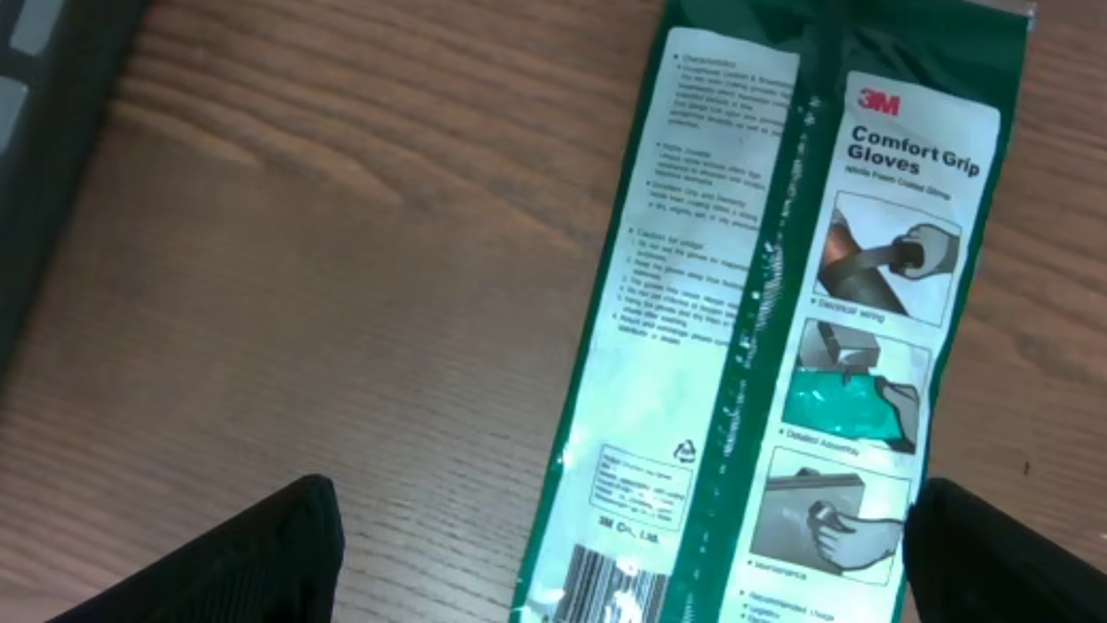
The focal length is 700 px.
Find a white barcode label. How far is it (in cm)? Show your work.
Pixel: (615, 592)
Opposite edges: (564, 589), (658, 617)
Size in the image = √((658 - 564)² + (617 - 589)²) = 98 px
Physical size ≈ 3.5 cm
Distance from the camera = focal length · physical size / size in the image = 700 · 3.5 / 98 = 25.0 cm
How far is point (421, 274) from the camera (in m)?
0.27
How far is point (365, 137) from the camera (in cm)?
27.3
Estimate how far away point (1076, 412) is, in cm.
25.6
